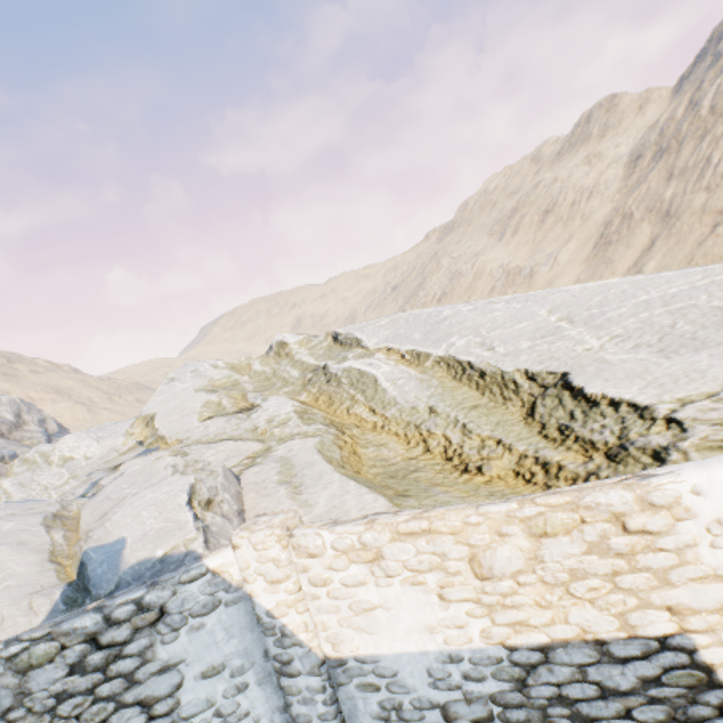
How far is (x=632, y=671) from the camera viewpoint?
473cm

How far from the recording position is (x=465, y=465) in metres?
9.16

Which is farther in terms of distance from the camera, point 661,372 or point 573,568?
point 661,372

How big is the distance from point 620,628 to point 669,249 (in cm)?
4551

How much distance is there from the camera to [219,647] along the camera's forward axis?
576 cm

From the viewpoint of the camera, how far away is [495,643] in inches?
202

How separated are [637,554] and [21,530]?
962cm

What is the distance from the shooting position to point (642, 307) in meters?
9.56

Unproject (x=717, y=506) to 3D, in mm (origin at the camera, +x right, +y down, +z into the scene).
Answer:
(3095, 1291, 4424)

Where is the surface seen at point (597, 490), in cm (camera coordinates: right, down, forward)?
(222, 125, 477)

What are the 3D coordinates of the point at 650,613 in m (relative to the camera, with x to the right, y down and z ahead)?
(2.72, 2.40, 4.65)

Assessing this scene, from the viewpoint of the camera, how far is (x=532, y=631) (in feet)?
16.4

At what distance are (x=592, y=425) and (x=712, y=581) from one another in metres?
3.46

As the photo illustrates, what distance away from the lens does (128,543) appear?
23.6ft

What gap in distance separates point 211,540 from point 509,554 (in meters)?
4.04

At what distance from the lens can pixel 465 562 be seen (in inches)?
203

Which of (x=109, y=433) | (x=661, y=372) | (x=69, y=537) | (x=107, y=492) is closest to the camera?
(x=661, y=372)

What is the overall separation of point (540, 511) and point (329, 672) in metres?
3.24

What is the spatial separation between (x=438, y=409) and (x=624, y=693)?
230 inches

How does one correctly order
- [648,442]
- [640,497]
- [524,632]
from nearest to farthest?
[640,497]
[524,632]
[648,442]

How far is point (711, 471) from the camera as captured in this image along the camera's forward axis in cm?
445

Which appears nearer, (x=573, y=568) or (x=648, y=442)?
(x=573, y=568)
